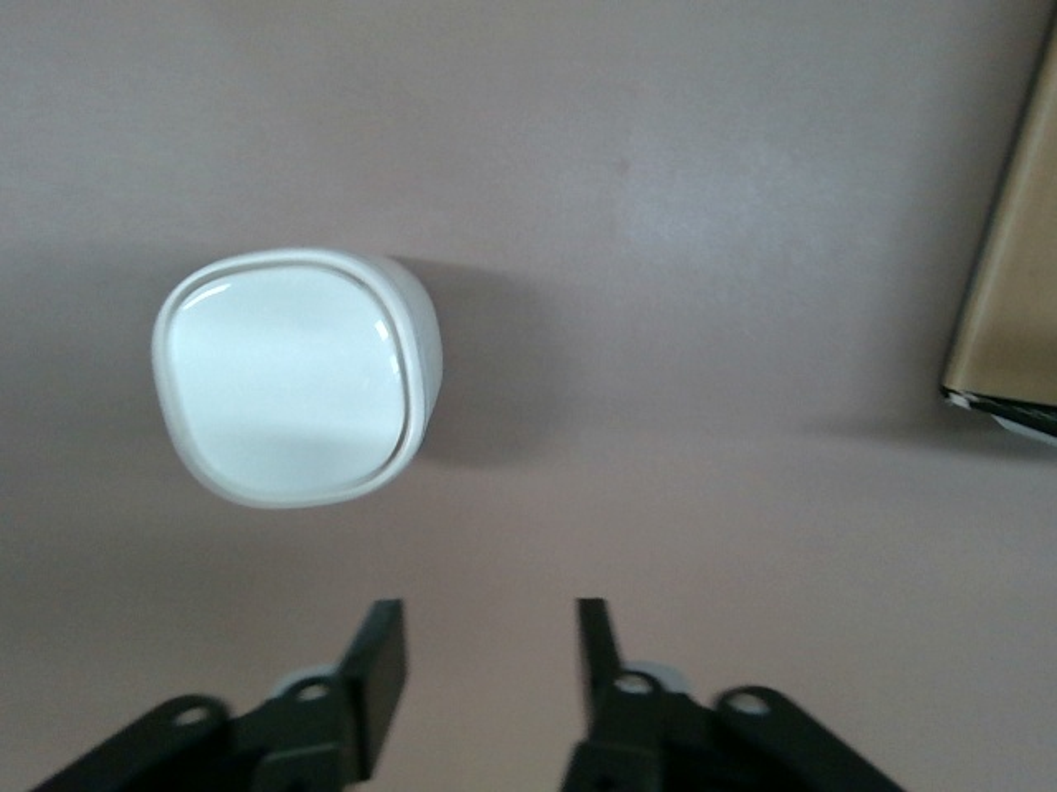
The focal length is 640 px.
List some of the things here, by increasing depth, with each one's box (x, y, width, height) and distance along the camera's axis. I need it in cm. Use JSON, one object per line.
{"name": "white plastic container", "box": [152, 249, 291, 259], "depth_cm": 32.4}
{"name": "brown box", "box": [941, 35, 116, 401], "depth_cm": 44.1}

